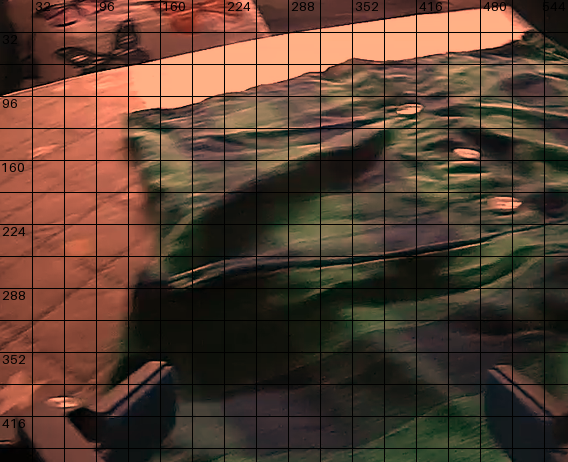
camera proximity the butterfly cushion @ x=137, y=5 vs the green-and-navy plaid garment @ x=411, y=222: the green-and-navy plaid garment
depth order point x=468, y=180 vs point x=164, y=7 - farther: point x=164, y=7
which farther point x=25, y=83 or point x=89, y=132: point x=25, y=83
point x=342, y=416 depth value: 20.3 centimetres
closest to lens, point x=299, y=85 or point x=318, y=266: point x=318, y=266
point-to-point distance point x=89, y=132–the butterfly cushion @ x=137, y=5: 121.5 centimetres
